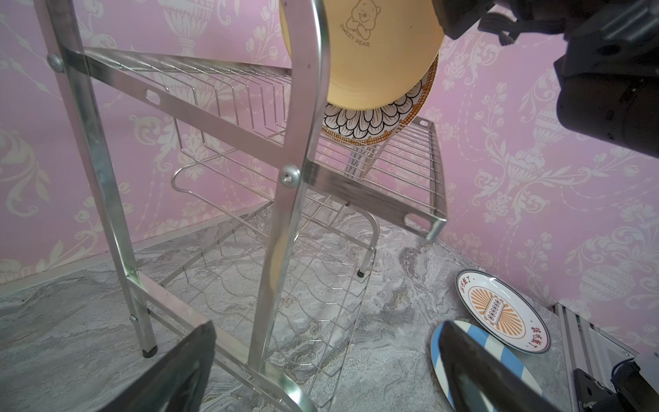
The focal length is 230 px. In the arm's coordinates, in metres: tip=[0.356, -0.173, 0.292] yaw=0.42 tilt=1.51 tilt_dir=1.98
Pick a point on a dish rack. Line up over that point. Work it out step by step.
Dish rack: pixel (290, 175)
Spot straight below the gripper: below the image
Error right in the image ≈ -0.029 m
Error up in the image ≈ 0.039 m
Image right, in the arm's axes = (cos(yaw), sin(yaw)) = (cos(0.42), sin(0.42)) = (0.913, 0.408)
Image up, in the arm's axes = (-sin(yaw), cos(yaw)) = (-0.408, 0.913)
Move = error right × image right + error up × image up = -0.029 × (0.913, 0.408) + 0.039 × (-0.408, 0.913) = (-0.042, 0.024) m
Target = tip + move = (0.356, -0.173) + (-0.042, 0.024) = (0.314, -0.149) m
Length of the move = √((-0.042)² + 0.024²) = 0.048 m
Already lined up (within 0.02 m)? 0.048 ≥ 0.02, so no
